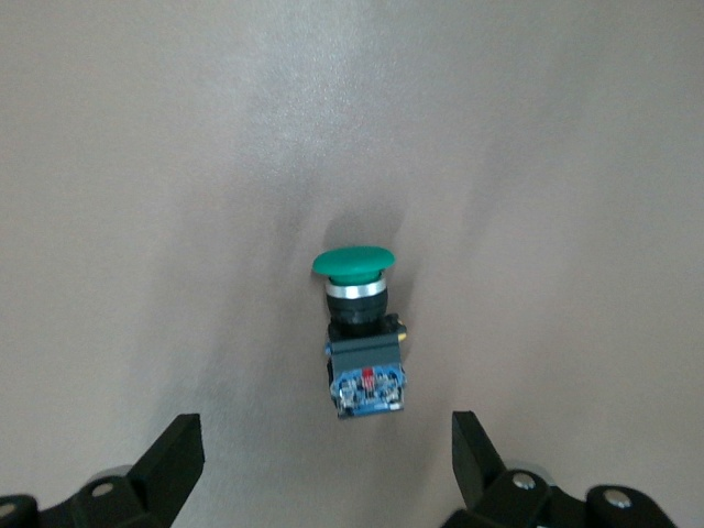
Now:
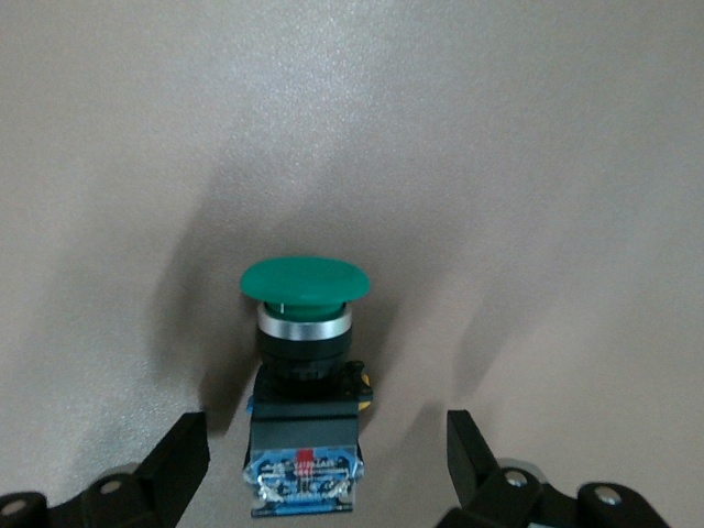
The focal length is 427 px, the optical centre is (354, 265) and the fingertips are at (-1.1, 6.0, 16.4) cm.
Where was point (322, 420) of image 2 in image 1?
[376, 348]
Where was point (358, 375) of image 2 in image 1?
[395, 321]
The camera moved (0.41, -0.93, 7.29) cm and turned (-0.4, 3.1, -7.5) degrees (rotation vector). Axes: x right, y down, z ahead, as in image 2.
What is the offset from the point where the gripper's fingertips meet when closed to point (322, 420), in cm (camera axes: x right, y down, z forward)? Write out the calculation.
Match in image 1: (376, 348)
Lens distortion: small
With the camera's turn undone = (376, 348) rotated by (0.4, -3.1, 7.5) degrees = (342, 346)
Disparity in y = 346 - 420 = -74 px
Pixels from centre = 346 - 265 = 81 px
Depth = (focal length × move down - pixels from centre × move ahead) / disparity = (427 × (-0.93) - 81 × 7.29) / (-74) = (-397.11 - 590.49) / (-74) = -987.6 / (-74) = 13.3 cm
Right of the camera = (x - centre x) × depth / focal length = (322 - 354) × 13.3 / 427 = -1.0 cm
Down from the camera = (y - centre y) × depth / focal length = (420 - 265) × 13.3 / 427 = 4.8 cm
From the fingertips = (right, down, depth) - fingertips = (-1.0, 4.8, 13.3) - (-1.1, 6.0, 16.4) = (0.1, -1.2, -3.1) cm
Between the fingers? maybe
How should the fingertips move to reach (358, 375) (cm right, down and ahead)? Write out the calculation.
Match in image 1: (395, 321)
Lens distortion: small
With the camera's turn undone = (395, 321) rotated by (0.4, -3.1, 7.5) degrees = (364, 321)
Disparity in y = 321 - 375 = -54 px
Pixels from centre = 321 - 265 = 56 px
Depth = (focal length × move down - pixels from centre × move ahead) / disparity = (427 × (-0.93) - 56 × 7.29) / (-54) = (-397.11 - 408.24) / (-54) = -805.35 / (-54) = 14.9 cm
Right of the camera = (x - centre x) × depth / focal length = (358 - 354) × 14.9 / 427 = 0.1 cm
Down from the camera = (y - centre y) × depth / focal length = (375 - 265) × 14.9 / 427 = 3.8 cm
From the fingertips = (right, down, depth) - fingertips = (0.1, 3.8, 14.9) - (-1.1, 6.0, 16.4) = (1.2, -2.2, -1.5) cm
Between the fingers? no
